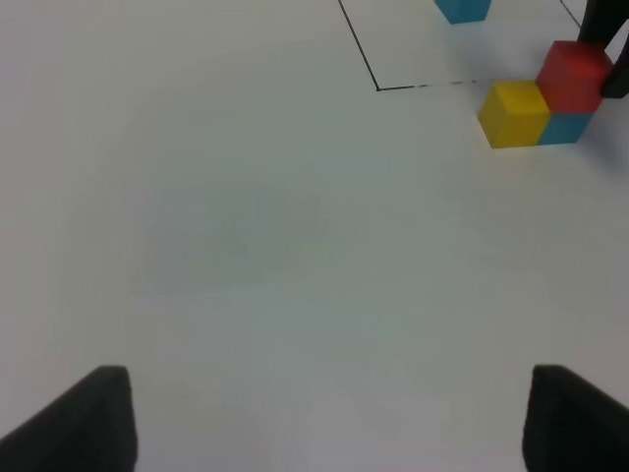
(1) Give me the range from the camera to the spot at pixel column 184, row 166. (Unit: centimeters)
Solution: 46.6 cm from the camera.
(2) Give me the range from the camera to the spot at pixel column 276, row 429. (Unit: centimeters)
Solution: 35.1 cm from the camera.
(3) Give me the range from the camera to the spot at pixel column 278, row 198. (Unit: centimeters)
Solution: 45.4 cm from the camera.
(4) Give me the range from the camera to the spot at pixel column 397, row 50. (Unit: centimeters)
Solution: 57.2 cm from the camera.
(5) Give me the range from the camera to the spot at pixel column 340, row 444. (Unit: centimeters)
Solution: 34.8 cm from the camera.
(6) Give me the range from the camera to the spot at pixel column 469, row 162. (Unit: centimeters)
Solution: 49.0 cm from the camera.
